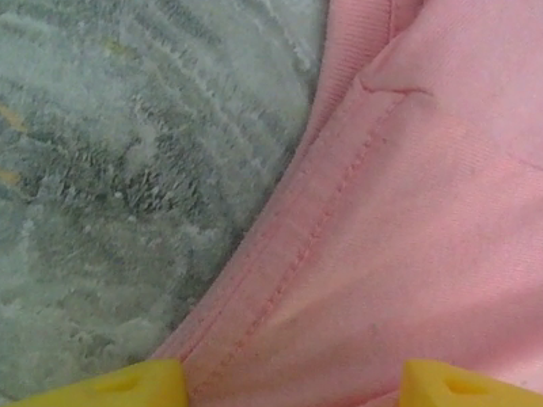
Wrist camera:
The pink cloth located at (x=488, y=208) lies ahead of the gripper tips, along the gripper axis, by 1.2 inches.
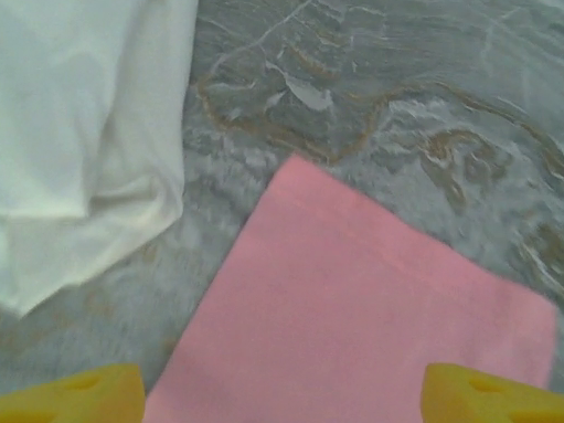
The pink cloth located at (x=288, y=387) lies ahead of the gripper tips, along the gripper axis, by 3.6 inches.
